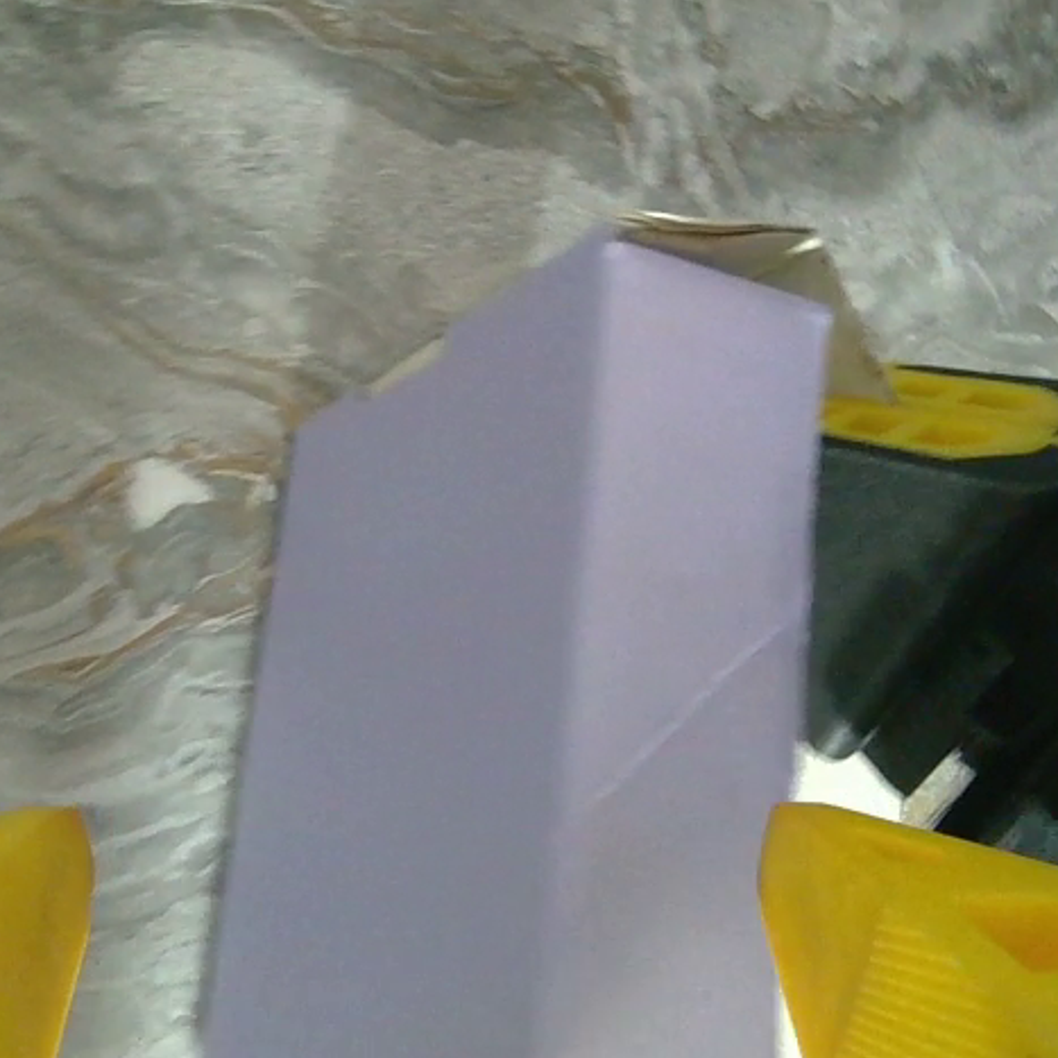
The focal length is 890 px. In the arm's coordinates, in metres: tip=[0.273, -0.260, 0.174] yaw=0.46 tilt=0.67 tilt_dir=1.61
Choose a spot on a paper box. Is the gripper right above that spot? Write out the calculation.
Paper box: pixel (531, 669)
Where the gripper would land: (252, 744)
Gap right in the picture ≈ 0.023 m
Gap up in the picture ≈ 0.019 m
Picture right, in the arm's axes = (cos(yaw), sin(yaw)) = (cos(0.46), sin(0.46)) = (0.896, 0.444)
Picture up, in the arm's axes = (-sin(yaw), cos(yaw)) = (-0.444, 0.896)
Move = gap right × picture right + gap up × picture up = 0.023 × (0.896, 0.444) + 0.019 × (-0.444, 0.896) = (0.012, 0.027) m
Target = tip + move = (0.273, -0.260) + (0.012, 0.027) = (0.285, -0.233) m
Distance to move = √(0.012² + 0.027²) = 0.030 m
Lined up (within 0.02 m)? 0.030 ≥ 0.02, so no
